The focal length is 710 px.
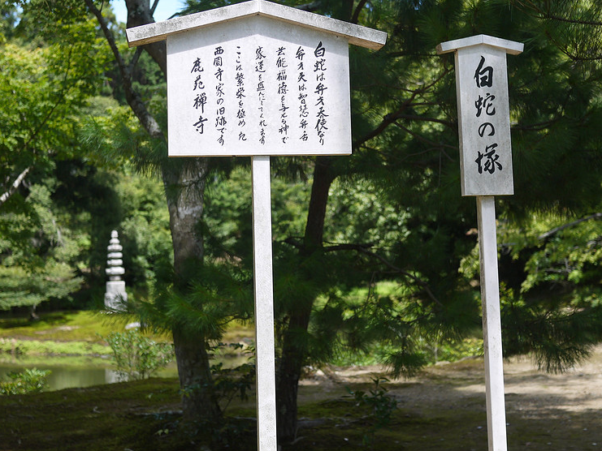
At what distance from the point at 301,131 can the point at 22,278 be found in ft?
45.1

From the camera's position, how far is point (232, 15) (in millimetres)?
2917

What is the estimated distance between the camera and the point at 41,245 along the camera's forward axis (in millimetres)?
16821

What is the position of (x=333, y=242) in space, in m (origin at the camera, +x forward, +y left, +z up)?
(5.56, -0.26, -0.14)

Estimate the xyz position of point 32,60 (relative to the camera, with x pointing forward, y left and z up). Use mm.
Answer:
(10243, 3934, 2420)

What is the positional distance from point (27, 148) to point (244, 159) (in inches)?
213

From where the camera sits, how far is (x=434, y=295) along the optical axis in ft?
15.3

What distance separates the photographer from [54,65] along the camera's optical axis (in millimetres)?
8774

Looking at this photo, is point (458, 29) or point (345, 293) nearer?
point (458, 29)

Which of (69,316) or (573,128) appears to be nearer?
(573,128)

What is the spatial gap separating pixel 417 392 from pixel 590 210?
11.1ft

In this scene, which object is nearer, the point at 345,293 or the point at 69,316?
the point at 345,293

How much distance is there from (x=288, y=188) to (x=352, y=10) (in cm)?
1165

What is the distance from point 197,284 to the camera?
4011 millimetres

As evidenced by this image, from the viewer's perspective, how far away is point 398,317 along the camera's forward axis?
428cm

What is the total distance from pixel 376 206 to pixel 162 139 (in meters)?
7.98

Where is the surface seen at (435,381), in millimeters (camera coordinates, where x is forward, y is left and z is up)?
(8262, -1559, -1800)

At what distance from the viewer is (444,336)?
421cm

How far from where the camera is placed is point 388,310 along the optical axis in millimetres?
4342

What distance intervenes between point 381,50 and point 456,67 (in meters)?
1.37

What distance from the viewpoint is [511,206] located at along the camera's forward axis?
4.60 meters

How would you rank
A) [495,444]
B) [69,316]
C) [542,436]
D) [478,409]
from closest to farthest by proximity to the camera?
1. [495,444]
2. [542,436]
3. [478,409]
4. [69,316]

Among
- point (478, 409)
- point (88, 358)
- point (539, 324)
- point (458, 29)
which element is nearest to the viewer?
point (458, 29)
